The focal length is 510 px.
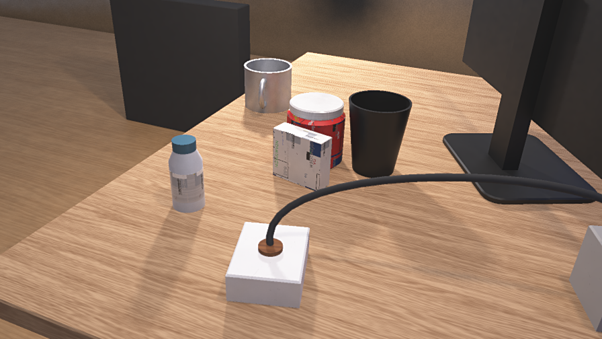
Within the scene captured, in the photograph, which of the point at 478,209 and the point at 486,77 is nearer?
the point at 478,209

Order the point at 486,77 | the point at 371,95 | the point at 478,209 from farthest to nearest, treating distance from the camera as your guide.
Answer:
the point at 486,77
the point at 371,95
the point at 478,209

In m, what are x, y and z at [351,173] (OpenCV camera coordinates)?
(0.076, 0.007, 0.776)

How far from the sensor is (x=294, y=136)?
71.0 cm

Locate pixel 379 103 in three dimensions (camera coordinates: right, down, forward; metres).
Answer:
(0.121, -0.101, 0.785)

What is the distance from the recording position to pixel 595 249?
51.8 cm

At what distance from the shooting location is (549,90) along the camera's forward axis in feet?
2.288

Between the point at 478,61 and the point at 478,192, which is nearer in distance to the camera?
the point at 478,192

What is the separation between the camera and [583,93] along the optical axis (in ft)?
2.050

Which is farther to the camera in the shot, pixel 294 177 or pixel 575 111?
pixel 294 177

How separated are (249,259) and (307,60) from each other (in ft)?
2.765

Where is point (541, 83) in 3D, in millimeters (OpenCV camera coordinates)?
(336, -120, 717)

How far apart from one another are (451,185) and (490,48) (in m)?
0.278

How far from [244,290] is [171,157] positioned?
0.213 m

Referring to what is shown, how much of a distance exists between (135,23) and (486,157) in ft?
6.061

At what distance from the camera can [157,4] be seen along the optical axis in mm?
2148

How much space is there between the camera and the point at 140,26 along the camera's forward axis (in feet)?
7.314

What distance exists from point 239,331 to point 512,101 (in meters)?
0.514

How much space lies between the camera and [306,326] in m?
0.501

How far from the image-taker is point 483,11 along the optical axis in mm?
904

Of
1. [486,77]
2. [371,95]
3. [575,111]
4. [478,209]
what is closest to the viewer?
[575,111]

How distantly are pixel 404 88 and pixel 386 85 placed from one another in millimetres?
40

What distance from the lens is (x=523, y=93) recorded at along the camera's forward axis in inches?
28.42
